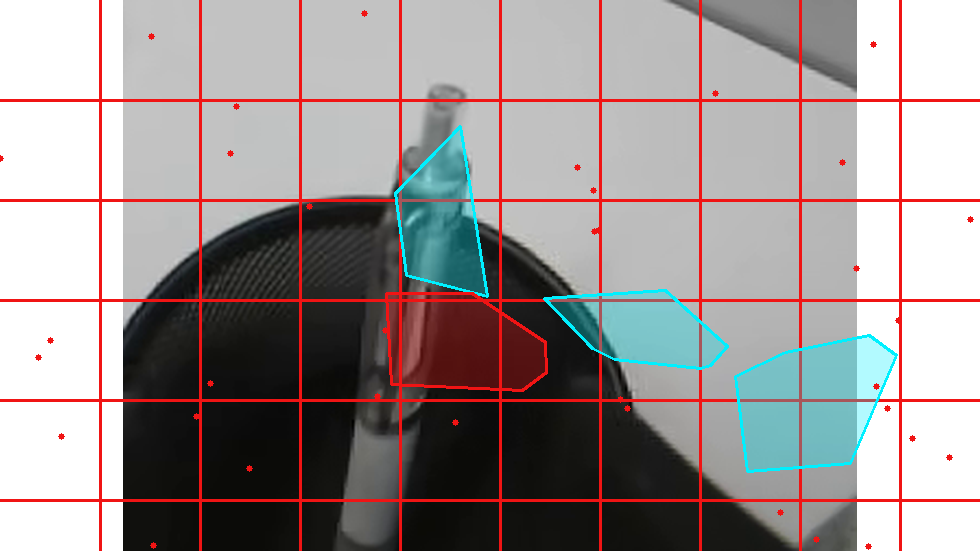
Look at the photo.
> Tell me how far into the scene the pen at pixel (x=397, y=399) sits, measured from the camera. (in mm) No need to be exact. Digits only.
156
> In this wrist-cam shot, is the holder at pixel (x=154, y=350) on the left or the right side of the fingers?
left
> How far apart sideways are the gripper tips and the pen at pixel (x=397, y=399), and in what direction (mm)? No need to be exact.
7 right
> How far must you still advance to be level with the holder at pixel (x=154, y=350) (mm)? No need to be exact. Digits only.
55
